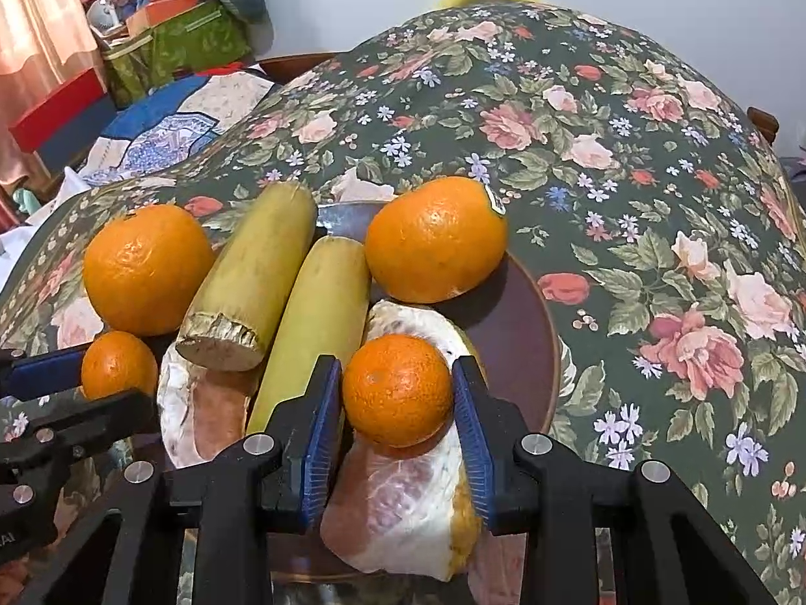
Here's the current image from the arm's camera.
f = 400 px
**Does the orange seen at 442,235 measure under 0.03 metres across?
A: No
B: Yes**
A: No

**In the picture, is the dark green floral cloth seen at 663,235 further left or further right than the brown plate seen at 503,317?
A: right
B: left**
A: right

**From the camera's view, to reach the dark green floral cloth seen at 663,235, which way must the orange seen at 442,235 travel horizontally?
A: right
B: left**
A: right

